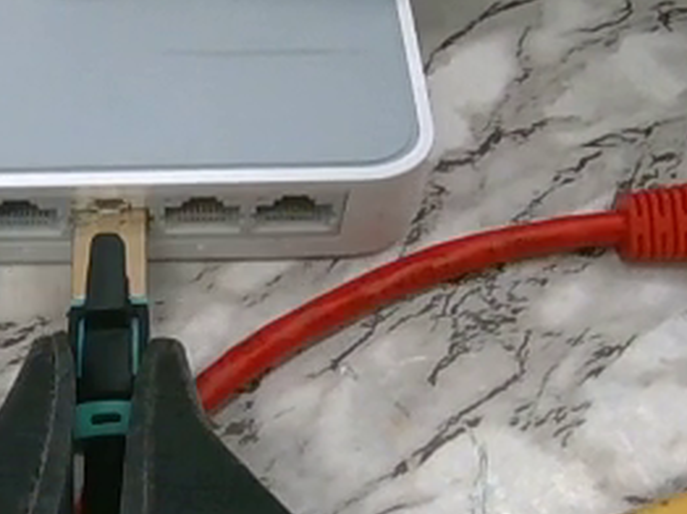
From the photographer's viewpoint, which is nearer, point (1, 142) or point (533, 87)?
point (1, 142)

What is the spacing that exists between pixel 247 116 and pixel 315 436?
5.1 cm

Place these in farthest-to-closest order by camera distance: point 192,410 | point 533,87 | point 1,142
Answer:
1. point 533,87
2. point 1,142
3. point 192,410

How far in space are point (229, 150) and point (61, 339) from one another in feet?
0.126

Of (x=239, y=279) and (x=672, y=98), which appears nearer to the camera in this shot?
(x=239, y=279)

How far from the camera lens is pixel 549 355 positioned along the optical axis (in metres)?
0.174

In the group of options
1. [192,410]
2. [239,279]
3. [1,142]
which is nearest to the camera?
[192,410]

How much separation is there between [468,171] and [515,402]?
4.4 cm

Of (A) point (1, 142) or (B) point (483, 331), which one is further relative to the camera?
(B) point (483, 331)

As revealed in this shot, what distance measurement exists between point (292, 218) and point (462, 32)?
0.063 m

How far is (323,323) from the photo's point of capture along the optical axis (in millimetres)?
166

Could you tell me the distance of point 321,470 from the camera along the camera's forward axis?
0.159 m

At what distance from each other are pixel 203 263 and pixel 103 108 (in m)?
0.033

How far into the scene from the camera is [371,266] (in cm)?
17.8

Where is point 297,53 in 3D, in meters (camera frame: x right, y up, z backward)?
(-0.008, 0.033, -0.168)

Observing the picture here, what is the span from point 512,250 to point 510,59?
0.149 feet

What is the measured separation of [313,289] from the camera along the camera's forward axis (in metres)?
0.174

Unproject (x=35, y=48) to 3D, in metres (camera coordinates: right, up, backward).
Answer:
(-0.050, 0.034, -0.162)

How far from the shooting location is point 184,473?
9.3 centimetres

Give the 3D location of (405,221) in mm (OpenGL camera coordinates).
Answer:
(10, 6, -174)

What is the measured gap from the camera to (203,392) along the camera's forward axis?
158 millimetres

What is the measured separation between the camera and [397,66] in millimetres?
169

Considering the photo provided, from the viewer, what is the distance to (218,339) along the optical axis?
16.7 centimetres
